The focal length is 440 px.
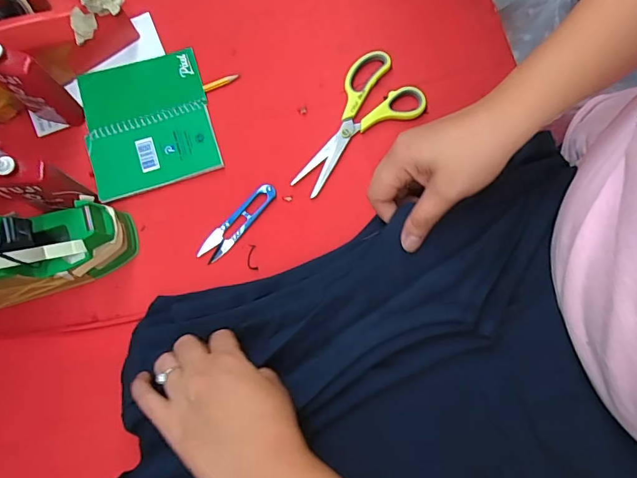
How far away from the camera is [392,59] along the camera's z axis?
51.2 centimetres

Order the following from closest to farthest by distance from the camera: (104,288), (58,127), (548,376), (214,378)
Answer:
(214,378), (548,376), (104,288), (58,127)

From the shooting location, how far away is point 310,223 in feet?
1.550

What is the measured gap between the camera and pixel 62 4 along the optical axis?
1.500ft

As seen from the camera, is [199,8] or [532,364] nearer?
[532,364]

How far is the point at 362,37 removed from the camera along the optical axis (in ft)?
1.728

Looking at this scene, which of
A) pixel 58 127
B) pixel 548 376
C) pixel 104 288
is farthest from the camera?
pixel 58 127

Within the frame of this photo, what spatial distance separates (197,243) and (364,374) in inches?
8.54

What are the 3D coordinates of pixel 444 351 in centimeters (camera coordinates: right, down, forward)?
(11.5, 10.3, 40.3)

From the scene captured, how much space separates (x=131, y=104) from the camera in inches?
19.81

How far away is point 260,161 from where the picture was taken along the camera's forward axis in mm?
485

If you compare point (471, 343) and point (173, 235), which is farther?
point (173, 235)

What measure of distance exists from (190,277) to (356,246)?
0.173 meters

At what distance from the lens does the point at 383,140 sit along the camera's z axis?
494 millimetres

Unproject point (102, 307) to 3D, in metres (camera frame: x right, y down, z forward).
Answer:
(-0.219, 0.070, 0.448)

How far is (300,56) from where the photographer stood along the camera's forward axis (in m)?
0.521

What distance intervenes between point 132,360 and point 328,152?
0.941 feet

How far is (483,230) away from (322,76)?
261 millimetres

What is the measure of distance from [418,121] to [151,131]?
11.75 inches

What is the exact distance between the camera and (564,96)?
33.9cm

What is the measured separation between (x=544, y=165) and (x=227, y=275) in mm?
341

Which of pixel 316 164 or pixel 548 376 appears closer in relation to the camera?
pixel 548 376

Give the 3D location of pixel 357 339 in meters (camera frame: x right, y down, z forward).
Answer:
(0.036, 0.091, 0.398)
